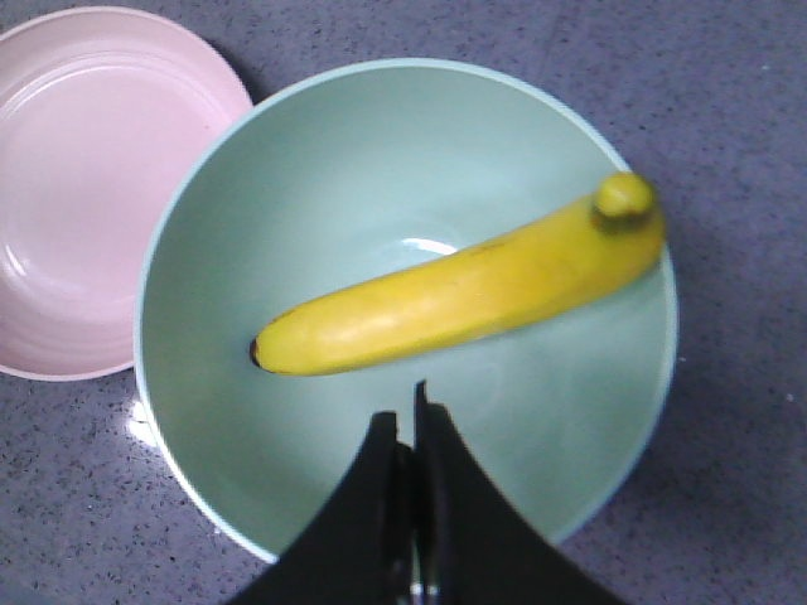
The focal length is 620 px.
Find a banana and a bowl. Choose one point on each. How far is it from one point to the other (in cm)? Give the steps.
Banana: at (575, 255), depth ≈ 22.2 cm
Bowl: at (376, 167), depth ≈ 29.7 cm
Gap in the image plane ≈ 8.7 cm
Depth gap = 29.7 - 22.2 = 7.5 cm
Total distance = sqrt(gap in the image plane^2 + depth gap^2) = sqrt(8.7^2 + 7.5^2) = 11.5 cm
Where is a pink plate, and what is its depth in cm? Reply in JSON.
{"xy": [116, 97], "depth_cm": 34.9}
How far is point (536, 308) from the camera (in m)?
0.24
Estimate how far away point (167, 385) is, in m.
0.24
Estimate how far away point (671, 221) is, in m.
0.32
